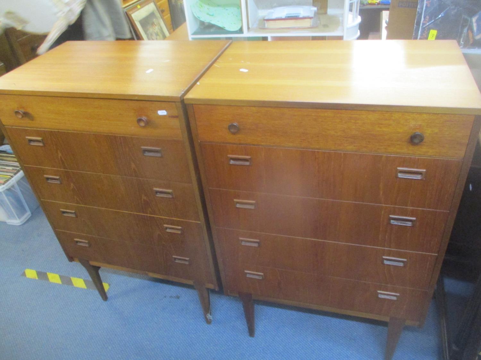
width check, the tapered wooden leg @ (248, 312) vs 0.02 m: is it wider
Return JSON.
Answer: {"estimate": true}
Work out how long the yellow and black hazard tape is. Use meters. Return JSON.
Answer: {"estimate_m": 0.36}
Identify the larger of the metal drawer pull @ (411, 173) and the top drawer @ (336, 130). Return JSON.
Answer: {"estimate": "top drawer"}
